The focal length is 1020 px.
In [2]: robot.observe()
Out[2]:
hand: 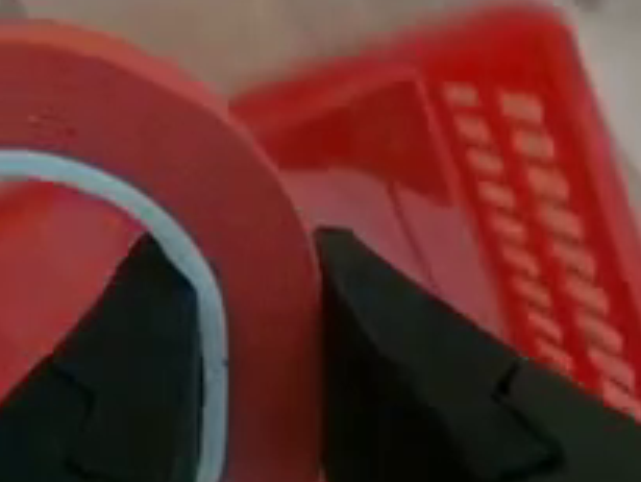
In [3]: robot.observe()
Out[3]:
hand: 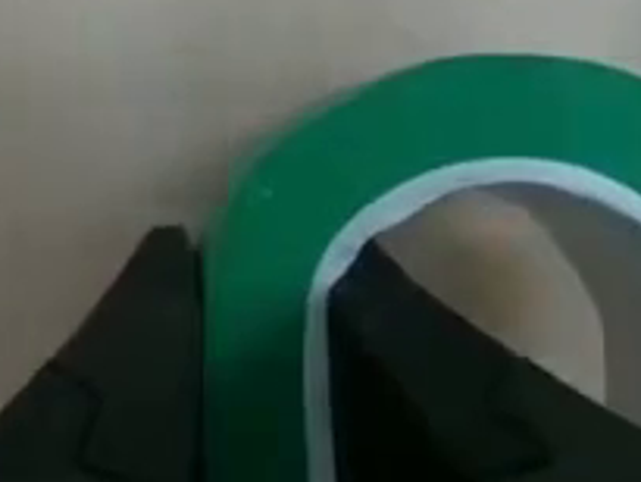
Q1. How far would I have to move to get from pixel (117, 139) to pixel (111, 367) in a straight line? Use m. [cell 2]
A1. Around 0.024 m, point to point.

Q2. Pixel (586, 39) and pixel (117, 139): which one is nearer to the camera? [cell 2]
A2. Pixel (117, 139) is in front.

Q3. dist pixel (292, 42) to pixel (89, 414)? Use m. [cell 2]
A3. 0.162 m

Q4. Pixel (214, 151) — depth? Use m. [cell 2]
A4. Around 0.092 m.

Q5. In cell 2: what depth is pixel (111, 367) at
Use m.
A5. I'd estimate 0.075 m.

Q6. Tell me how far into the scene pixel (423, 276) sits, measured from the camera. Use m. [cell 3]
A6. Around 0.127 m.

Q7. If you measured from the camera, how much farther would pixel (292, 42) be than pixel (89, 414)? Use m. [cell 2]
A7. Pixel (292, 42) sits 0.152 m further back.

